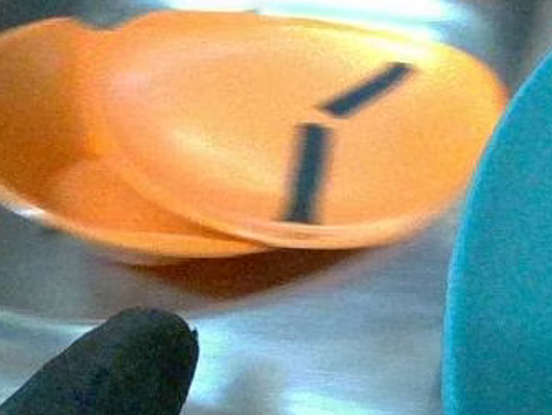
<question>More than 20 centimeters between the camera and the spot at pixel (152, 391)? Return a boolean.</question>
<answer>False</answer>
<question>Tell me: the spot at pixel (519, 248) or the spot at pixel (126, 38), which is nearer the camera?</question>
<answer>spot at pixel (519, 248)</answer>
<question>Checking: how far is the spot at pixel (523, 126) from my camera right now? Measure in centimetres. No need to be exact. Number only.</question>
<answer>10</answer>
